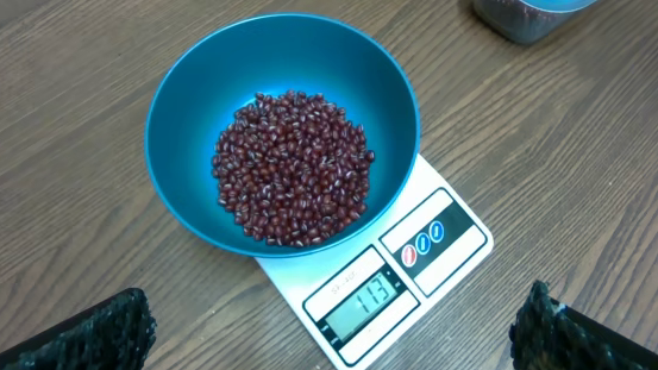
Q1. Sighting down the gripper, is the teal bowl at pixel x=274, y=54 within 3 centimeters of that line?
A1. no

Q2. How much farther forward along the gripper's pointing direction is the teal bowl at pixel x=274, y=54 than the fingertips?
A2. 22.6 centimeters

Q3. how much left or right till im lined up with the display at pixel x=367, y=300
A3. right by 1.9 centimeters

Q4. Along the approach direction, how far must the gripper still advance to reach the display at pixel x=367, y=300?
A4. 13.7 centimeters

